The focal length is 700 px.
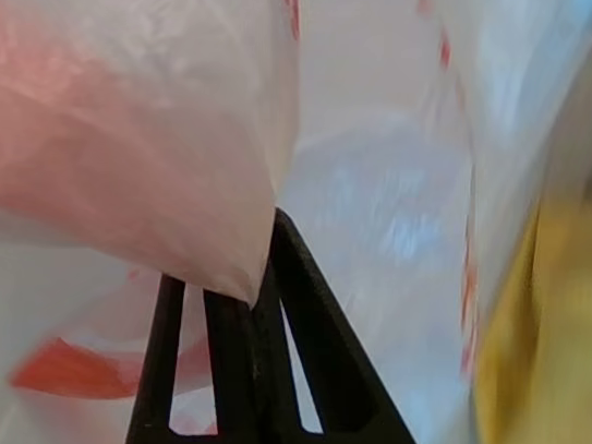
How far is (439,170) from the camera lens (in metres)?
0.416

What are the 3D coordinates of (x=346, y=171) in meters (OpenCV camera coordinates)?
(0.024, -0.026, 0.378)

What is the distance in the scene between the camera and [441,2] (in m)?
0.437

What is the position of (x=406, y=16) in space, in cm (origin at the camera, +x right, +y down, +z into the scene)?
(5.9, -11.7, 41.8)

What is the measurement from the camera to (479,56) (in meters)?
0.450

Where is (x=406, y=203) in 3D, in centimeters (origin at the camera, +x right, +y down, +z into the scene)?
(5.7, -1.0, 39.8)

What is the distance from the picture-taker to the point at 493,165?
445 mm

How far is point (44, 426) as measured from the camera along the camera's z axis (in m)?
0.308

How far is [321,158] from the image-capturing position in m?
0.368

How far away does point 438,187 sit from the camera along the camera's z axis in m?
0.414

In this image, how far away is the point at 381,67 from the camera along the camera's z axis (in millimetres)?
400

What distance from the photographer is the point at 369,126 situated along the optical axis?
0.389m
